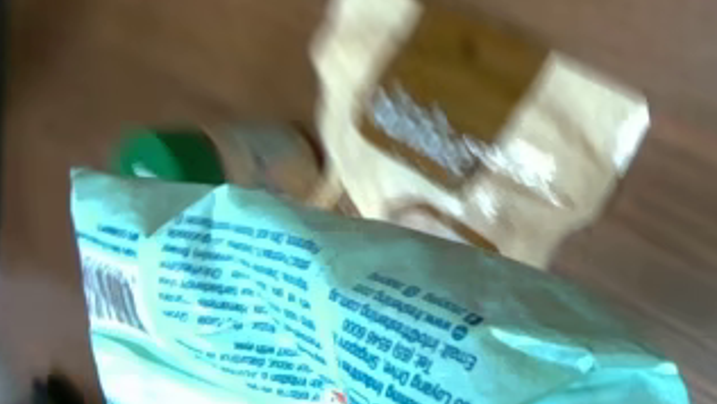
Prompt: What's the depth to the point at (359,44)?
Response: About 0.332 m

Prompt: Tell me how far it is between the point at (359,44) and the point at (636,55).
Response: About 0.126 m

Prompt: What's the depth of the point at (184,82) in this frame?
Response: About 0.470 m

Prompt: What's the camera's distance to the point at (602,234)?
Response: About 0.275 m

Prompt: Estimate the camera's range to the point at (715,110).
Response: About 0.239 m

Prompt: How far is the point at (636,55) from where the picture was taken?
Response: About 0.257 m

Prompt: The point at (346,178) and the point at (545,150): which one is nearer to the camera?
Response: The point at (545,150)

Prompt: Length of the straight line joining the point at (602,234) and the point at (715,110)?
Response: About 0.064 m

